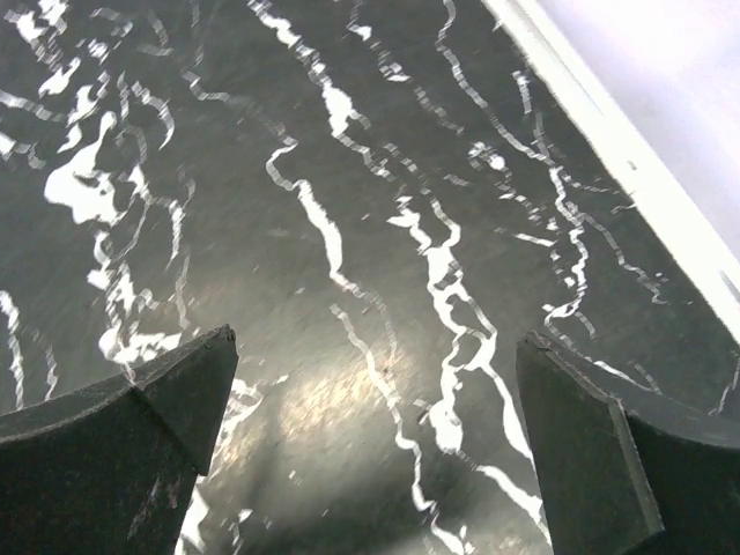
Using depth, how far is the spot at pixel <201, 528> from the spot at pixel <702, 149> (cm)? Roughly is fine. 30
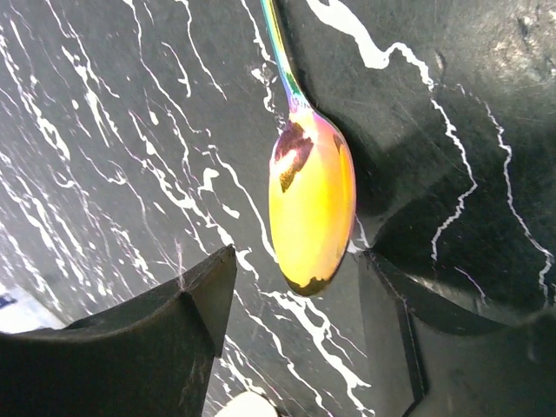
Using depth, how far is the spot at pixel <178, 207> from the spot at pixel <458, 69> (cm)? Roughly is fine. 17
